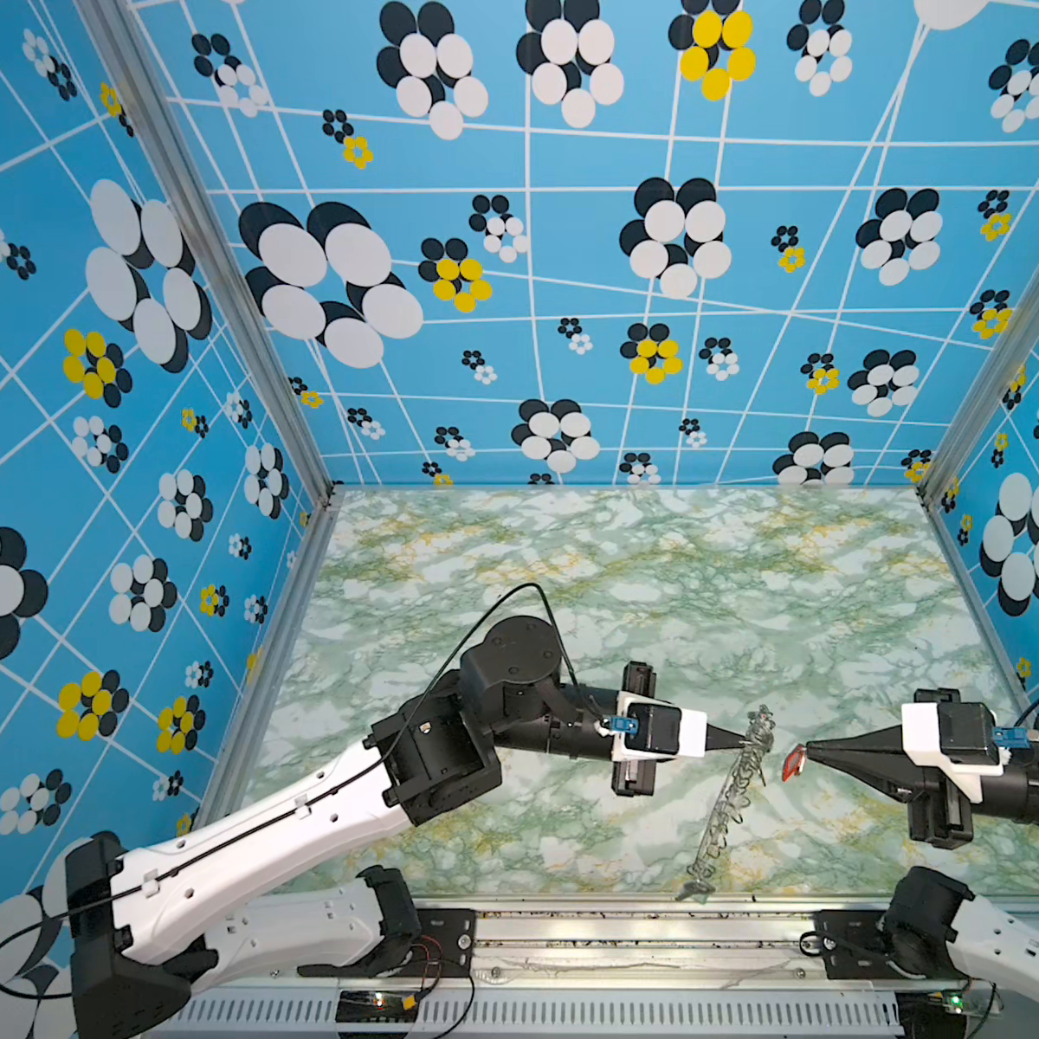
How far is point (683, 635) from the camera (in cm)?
102.4
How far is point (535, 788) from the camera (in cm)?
87.0
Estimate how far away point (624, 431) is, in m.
1.170
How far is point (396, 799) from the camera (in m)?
0.445
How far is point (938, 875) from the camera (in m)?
0.674
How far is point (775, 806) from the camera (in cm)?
85.6
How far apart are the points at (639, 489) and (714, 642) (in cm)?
36.4
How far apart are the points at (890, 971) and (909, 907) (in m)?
0.130
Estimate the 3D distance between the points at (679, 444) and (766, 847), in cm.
69.2
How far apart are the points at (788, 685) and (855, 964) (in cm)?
35.9
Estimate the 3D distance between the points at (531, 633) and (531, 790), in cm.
49.3
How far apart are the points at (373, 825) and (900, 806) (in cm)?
71.6
